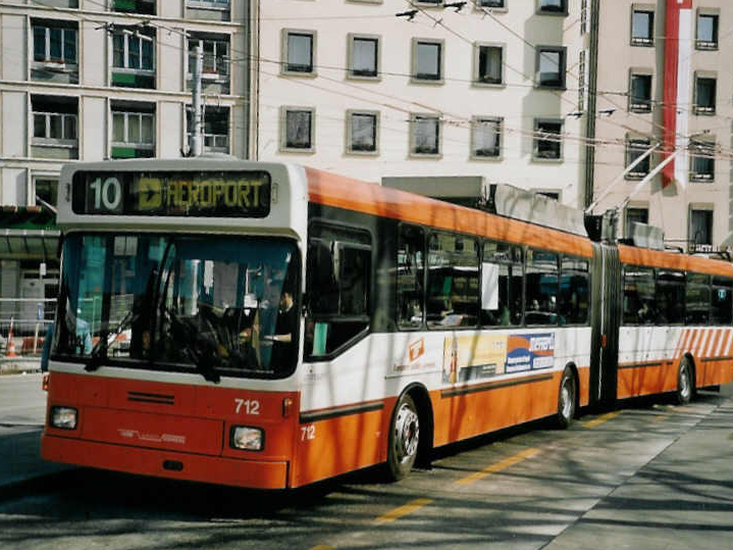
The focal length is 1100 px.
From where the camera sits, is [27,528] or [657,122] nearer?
[27,528]

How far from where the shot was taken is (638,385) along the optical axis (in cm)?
1776

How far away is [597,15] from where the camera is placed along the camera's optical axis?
4381 cm

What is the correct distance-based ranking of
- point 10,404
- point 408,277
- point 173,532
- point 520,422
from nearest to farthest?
point 173,532, point 408,277, point 520,422, point 10,404

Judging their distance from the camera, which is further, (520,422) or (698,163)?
(698,163)

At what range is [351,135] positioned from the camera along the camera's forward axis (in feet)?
134

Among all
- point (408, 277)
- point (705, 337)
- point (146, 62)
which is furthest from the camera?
point (146, 62)

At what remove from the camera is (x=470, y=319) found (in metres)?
11.3

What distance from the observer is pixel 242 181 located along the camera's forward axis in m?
8.06

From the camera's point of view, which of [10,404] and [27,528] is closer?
[27,528]

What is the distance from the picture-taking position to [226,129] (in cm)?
4010

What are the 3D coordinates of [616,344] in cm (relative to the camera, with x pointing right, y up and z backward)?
(384, -107, -1689)

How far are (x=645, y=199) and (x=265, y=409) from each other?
126 feet

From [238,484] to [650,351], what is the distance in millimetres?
11896

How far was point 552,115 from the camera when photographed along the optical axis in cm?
4233

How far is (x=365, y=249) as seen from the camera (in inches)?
355

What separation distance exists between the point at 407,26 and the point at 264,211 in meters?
33.8

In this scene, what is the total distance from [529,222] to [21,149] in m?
29.3

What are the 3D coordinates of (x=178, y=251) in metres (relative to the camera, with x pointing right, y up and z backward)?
(-1.39, 0.17, -8.15)

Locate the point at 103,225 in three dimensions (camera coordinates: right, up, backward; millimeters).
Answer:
(-2023, 384, -8480)

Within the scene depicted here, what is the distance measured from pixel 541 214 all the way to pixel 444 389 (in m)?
4.15

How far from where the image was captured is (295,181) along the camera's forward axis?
8.00 m

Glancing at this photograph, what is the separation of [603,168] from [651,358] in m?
25.9
